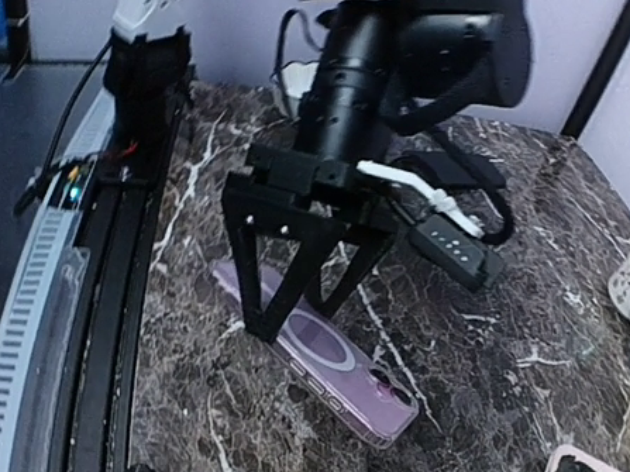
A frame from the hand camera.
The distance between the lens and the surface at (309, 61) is 73.4 cm.
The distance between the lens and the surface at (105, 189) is 48.9 cm.
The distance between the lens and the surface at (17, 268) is 39.2 cm.
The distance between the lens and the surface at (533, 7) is 69.6 cm.
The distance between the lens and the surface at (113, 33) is 44.4 cm.
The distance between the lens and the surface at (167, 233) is 46.1 cm.
